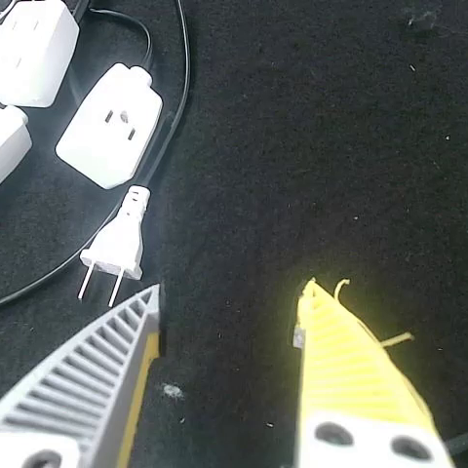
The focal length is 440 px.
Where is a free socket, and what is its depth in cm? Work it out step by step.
Position in the image: (110, 126)
Edge pixels: (81, 103), (148, 143)
Size in pixels = sqrt((148 - 81)^2 + (143 - 103)^2) = 78 px
Actual size: about 3.2 cm
Distance = focal length * actual size / size in pixels = 440 * 3.2 / 78 = 18.1 cm
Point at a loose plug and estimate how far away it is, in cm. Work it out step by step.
Position in the image: (114, 255)
Edge pixels: (92, 243), (142, 248)
Size in pixels = sqrt((142 - 92)^2 + (248 - 243)^2) = 50 px
Actual size: about 2.0 cm
Distance = focal length * actual size / size in pixels = 440 * 2.0 / 50 = 17.6 cm
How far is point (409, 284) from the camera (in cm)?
18.2
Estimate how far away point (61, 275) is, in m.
0.183
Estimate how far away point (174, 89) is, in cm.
22.7
